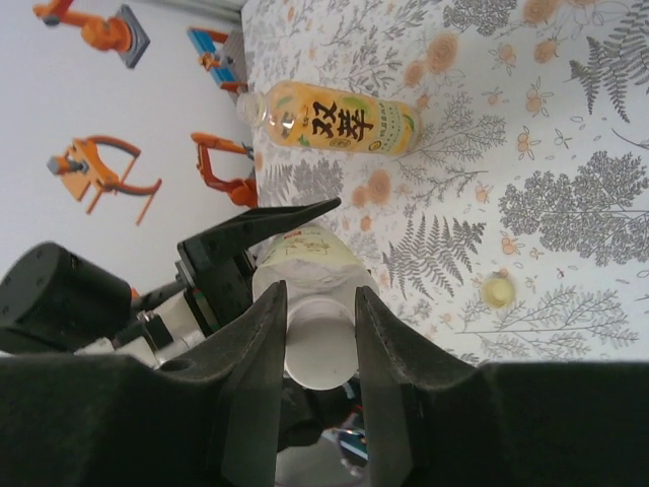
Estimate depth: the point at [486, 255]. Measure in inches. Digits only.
15.9
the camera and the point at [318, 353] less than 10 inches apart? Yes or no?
Yes.
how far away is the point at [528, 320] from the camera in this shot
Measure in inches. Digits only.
14.6
